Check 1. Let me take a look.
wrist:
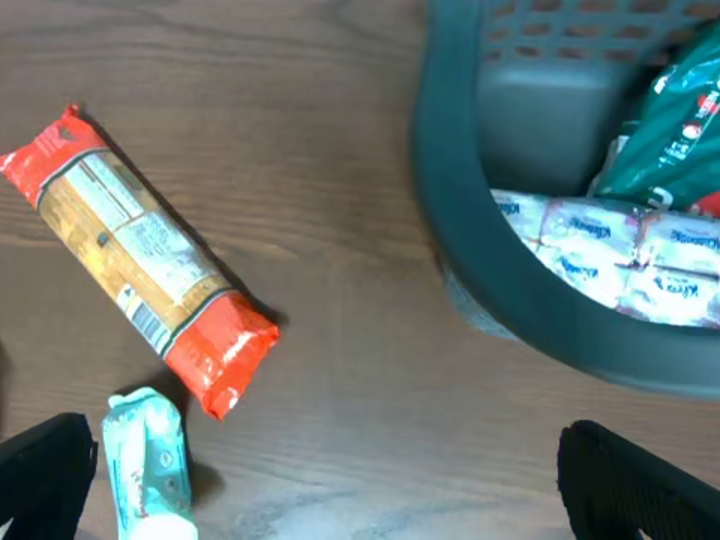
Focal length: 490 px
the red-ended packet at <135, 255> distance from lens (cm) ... 38.1
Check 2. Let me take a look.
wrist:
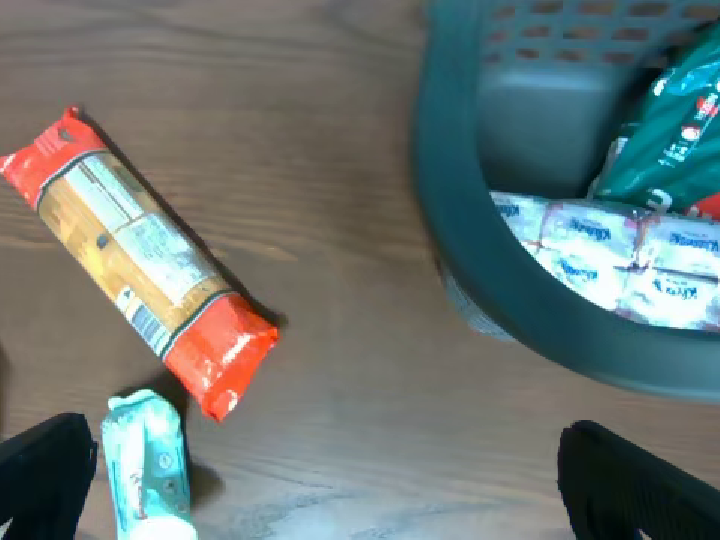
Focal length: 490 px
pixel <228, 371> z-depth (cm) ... 36.0
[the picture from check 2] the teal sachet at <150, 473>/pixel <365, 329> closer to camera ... teal sachet at <150, 473>
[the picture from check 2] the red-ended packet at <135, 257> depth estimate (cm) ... 38.1
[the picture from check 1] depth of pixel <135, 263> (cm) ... 37.9
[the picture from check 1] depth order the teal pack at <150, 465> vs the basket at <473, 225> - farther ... teal pack
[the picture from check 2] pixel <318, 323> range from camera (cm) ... 40.7
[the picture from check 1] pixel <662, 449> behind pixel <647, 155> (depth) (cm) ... 5.3
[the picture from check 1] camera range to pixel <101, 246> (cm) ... 38.5
